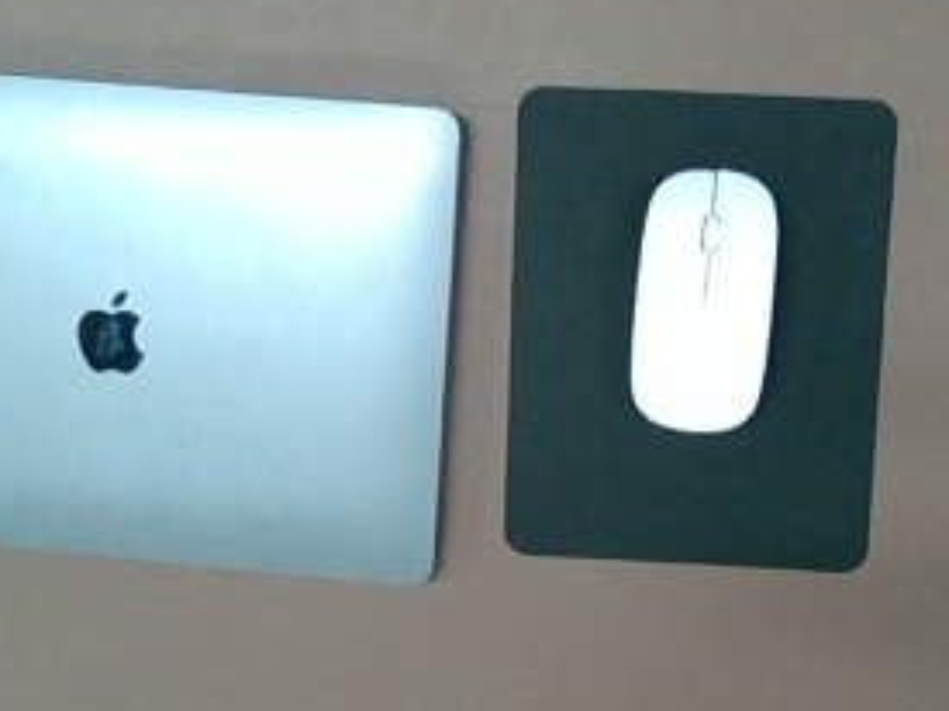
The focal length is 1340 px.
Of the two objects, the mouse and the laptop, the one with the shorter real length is the mouse.
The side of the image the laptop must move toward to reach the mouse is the right.
